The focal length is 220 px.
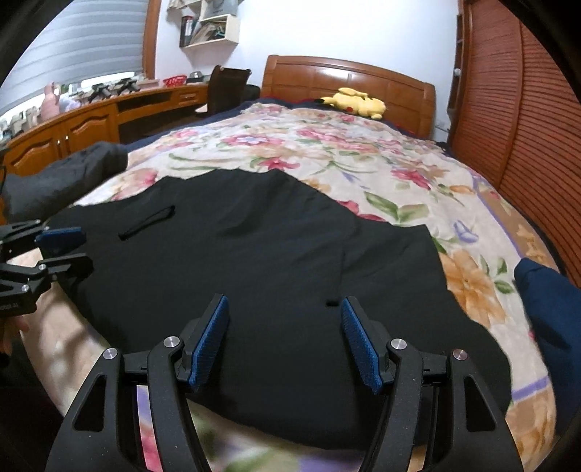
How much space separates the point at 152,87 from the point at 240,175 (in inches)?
74.84

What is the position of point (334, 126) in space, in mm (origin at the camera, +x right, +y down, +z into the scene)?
(295, -664, 1161)

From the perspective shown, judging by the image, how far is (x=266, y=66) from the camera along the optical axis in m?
1.529

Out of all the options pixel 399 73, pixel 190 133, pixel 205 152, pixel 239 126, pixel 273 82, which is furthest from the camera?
pixel 273 82

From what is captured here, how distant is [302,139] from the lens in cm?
76.5

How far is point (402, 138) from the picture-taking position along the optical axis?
1.140 meters

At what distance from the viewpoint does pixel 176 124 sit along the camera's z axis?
1329mm

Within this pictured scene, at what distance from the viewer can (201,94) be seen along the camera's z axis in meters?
1.519

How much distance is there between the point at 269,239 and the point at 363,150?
0.694 metres

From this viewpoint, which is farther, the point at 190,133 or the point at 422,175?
the point at 190,133

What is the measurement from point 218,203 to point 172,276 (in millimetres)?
124

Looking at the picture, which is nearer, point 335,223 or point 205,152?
point 335,223

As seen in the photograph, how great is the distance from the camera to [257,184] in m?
0.300

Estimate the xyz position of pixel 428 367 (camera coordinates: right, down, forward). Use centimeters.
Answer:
(5.5, 4.8, 6.1)

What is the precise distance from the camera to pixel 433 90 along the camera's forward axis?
1223 millimetres

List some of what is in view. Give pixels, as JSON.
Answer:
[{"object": "grey garment", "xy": [73, 171]}]

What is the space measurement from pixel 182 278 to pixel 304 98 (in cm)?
184.6

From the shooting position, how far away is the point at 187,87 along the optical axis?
1353mm
